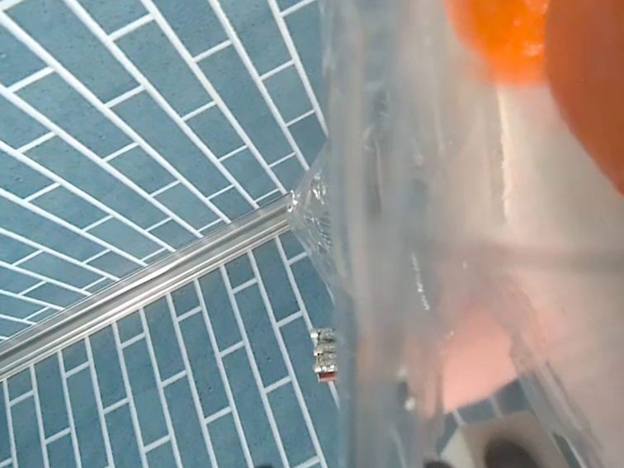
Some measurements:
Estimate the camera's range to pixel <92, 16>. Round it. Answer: The camera sees pixel <92, 16> at a depth of 38 centimeters.
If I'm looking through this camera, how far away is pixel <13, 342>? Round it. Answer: Pixel <13, 342> lies at roughly 78 centimeters from the camera.
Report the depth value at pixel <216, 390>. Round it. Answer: The estimated depth of pixel <216, 390> from the camera is 72 centimeters.
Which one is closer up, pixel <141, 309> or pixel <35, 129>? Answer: In this photo, of pixel <141, 309> and pixel <35, 129>, the one closer to the camera is pixel <35, 129>.
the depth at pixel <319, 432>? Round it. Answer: The range from the camera to pixel <319, 432> is 68 centimeters.
